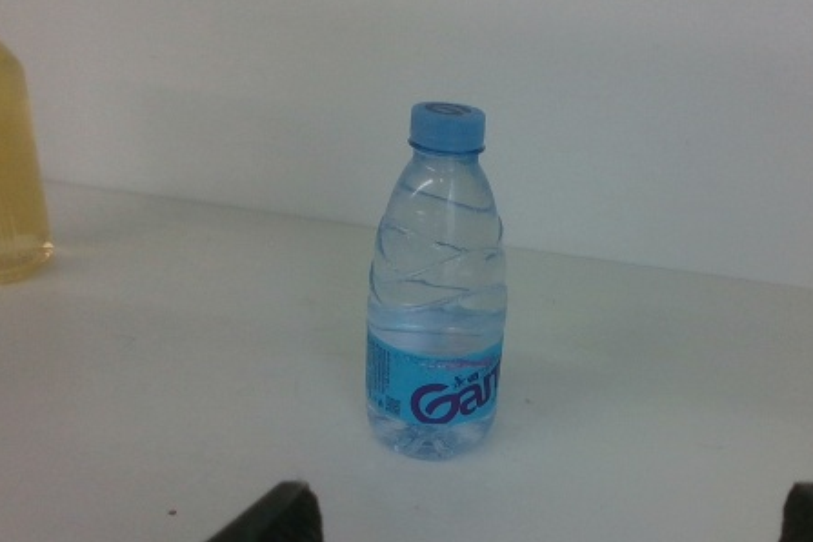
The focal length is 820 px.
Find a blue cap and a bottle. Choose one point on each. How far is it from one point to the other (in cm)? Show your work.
Blue cap: at (446, 122), depth ≈ 34.6 cm
Bottle: at (437, 264), depth ≈ 36.0 cm
Gap in the image plane ≈ 5.9 cm
Depth gap = 36.0 - 34.6 = 1.4 cm
Distance = sqrt(gap in the image plane^2 + depth gap^2) = sqrt(5.9^2 + 1.4^2) = 6.1 cm
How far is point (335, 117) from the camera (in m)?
0.638
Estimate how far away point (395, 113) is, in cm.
63.3
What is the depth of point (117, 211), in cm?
63.7
